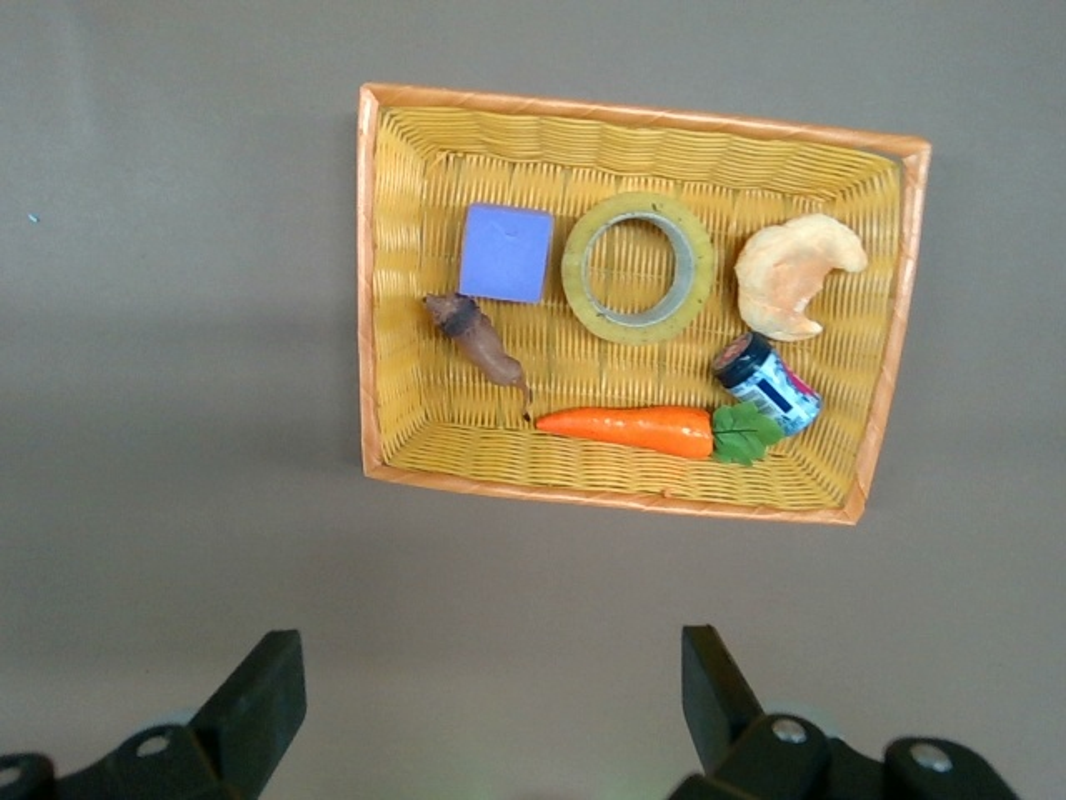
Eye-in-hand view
Depth reading at the tape at (672, 315) in cm? Answer: 47.5
Say the depth of the yellow wicker basket at (442, 150). Report lengths in cm. Answer: 48.5
Does the tape at (672, 315) fit in 20 cm of space side to side? Return a boolean. Answer: True
Would a 90 cm slot accommodate the yellow wicker basket at (442, 150) widthwise? Return a boolean. Answer: True
